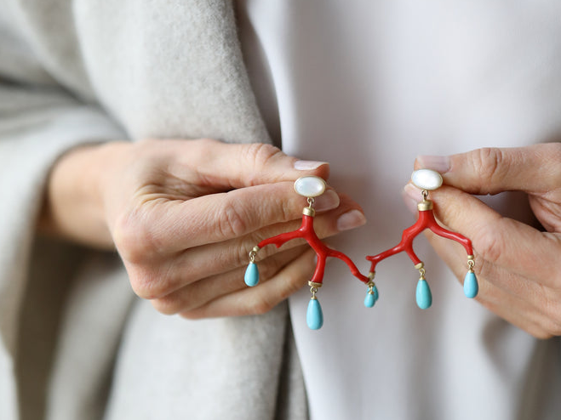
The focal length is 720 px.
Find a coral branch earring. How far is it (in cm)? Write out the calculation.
Location: (312, 241)
Endpoints: (302, 178), (309, 327)
Size in pixels = √((309 - 302)² + (327 - 178)²) = 149 px
Real size ≈ 6.2 cm
Depth = focal length × real size / size in pixels = 720 × 6.2 / 149 = 30.0 cm
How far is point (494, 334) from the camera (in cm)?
33.5
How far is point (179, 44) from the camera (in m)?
0.312
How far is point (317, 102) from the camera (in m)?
0.314
